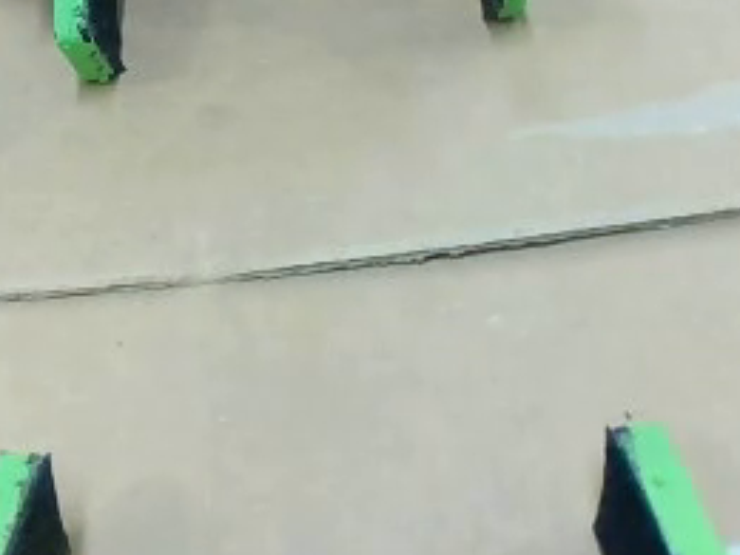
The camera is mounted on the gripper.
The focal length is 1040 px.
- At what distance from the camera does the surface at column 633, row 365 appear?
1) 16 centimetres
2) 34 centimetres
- 1) 16 centimetres
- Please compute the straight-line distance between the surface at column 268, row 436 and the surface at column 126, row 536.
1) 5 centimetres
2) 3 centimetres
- 2) 3 centimetres
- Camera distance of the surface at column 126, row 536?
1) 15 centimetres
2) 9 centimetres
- 1) 15 centimetres
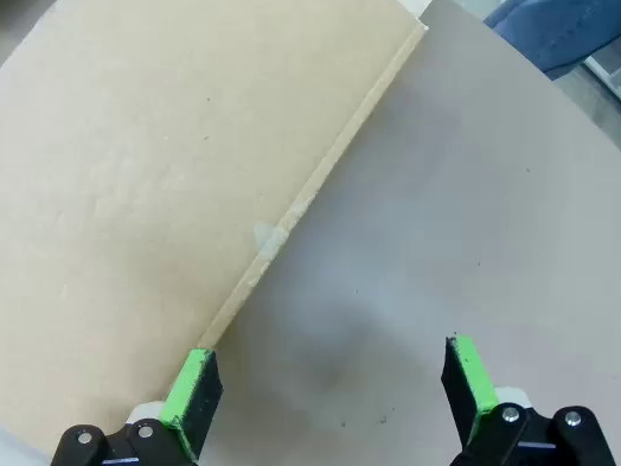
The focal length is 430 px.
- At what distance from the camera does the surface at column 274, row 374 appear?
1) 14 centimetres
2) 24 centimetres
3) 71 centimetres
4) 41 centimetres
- 2) 24 centimetres
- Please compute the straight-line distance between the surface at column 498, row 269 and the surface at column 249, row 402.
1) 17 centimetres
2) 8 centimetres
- 1) 17 centimetres
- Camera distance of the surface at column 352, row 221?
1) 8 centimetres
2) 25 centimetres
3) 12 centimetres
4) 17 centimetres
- 2) 25 centimetres
